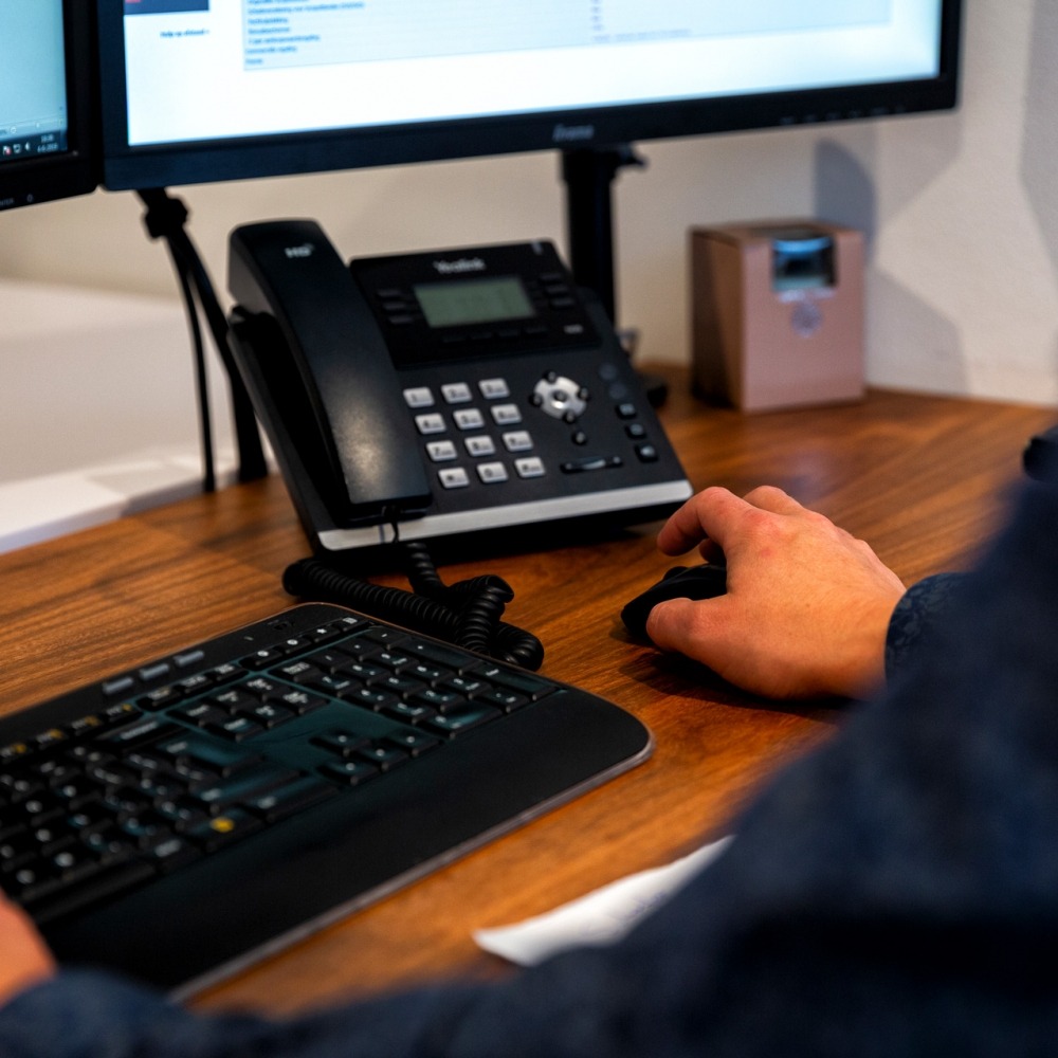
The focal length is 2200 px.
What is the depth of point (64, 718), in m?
0.792
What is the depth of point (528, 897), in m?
0.727
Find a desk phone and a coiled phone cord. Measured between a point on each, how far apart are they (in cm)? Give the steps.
Desk phone: pixel (441, 391), depth ~ 103.6 cm
Coiled phone cord: pixel (426, 605), depth ~ 92.5 cm
Difference in the image plane ~ 9.7 cm
Depth difference = 103.6 - 92.5 = 11.1 cm
Total distance = sqrt(difference in the image plane**2 + depth difference**2) = sqrt(9.7**2 + 11.1**2) = 14.7 cm
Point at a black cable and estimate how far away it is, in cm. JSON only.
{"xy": [206, 297], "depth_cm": 110.3}
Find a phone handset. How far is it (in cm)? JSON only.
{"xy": [332, 364], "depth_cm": 100.3}
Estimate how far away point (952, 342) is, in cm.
129.0
